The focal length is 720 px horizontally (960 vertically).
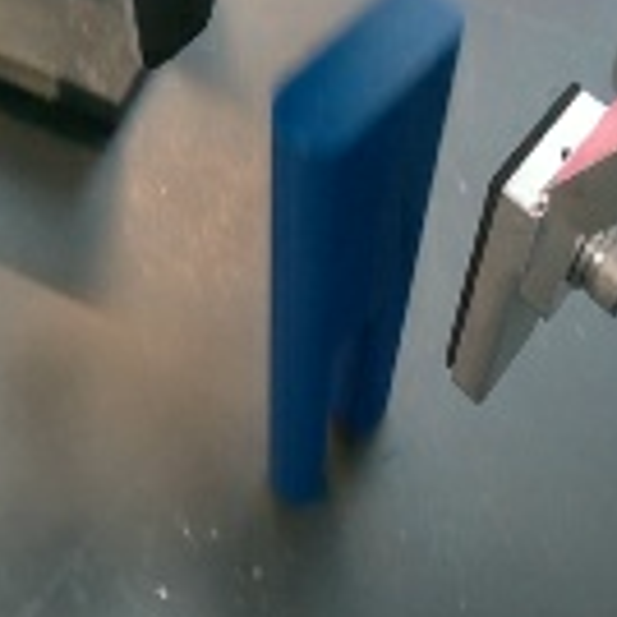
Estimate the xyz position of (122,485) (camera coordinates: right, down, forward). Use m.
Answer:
(-0.051, 0.036, 0.193)

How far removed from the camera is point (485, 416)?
0.21m

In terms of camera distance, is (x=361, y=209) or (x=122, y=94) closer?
(x=361, y=209)

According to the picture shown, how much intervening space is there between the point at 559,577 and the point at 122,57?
192mm

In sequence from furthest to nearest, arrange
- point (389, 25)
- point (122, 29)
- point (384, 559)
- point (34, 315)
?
point (122, 29) > point (34, 315) > point (384, 559) > point (389, 25)

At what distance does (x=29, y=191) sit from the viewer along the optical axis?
237 millimetres

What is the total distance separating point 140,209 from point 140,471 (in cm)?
7.1

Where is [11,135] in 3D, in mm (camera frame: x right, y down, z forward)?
(-104, -46, 247)

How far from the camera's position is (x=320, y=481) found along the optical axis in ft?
0.62

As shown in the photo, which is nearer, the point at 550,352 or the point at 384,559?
the point at 384,559

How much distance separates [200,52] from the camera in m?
0.27

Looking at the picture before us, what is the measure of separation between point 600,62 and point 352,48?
0.19 m

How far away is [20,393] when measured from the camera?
0.20 meters

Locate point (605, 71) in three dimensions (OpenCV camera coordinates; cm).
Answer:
(11.2, -6.7, 27.5)

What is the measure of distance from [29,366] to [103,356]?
0.071 ft

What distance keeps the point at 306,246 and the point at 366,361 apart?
59mm

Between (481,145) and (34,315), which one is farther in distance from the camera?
(481,145)

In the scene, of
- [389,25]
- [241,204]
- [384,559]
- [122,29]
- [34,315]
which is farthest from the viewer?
[122,29]

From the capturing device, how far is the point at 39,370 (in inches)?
8.17

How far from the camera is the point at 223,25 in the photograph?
27.8 cm

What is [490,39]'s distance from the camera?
0.919 feet

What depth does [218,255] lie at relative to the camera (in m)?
0.23

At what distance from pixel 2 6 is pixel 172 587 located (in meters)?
0.18
